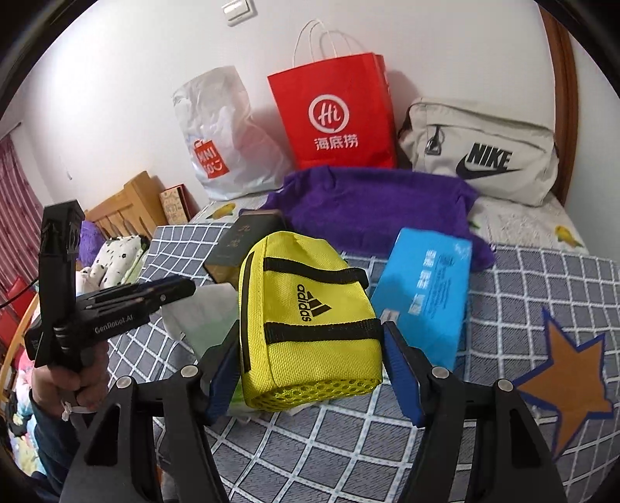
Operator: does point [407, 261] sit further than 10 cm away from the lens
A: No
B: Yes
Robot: B
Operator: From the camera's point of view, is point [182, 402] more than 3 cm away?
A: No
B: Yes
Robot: B
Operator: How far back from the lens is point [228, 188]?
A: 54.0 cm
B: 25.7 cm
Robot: A
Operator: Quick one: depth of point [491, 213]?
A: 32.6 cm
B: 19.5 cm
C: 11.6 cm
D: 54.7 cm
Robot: A
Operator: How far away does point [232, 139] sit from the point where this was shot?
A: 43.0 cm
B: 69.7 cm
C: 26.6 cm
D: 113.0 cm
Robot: A
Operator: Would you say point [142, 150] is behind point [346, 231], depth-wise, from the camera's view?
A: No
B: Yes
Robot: B
